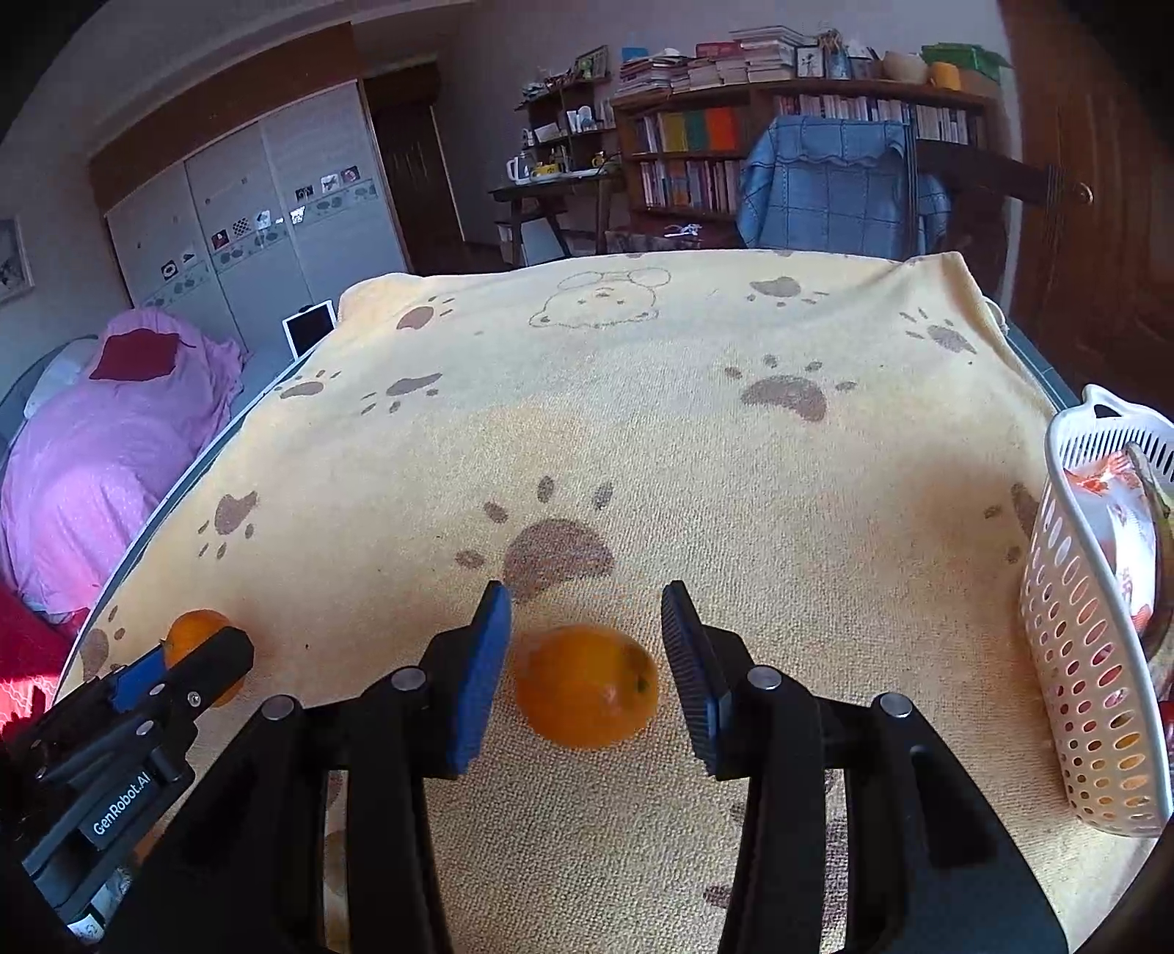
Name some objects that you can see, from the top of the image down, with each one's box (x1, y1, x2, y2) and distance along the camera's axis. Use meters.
- wooden bookshelf: [515, 74, 614, 170]; 2.073 m
- book: [705, 107, 740, 150]; 1.255 m
- book: [683, 110, 711, 151]; 1.390 m
- book: [660, 112, 688, 152]; 1.433 m
- blue plaid cloth: [737, 116, 949, 259]; 0.926 m
- wooden desk: [491, 170, 624, 267]; 2.025 m

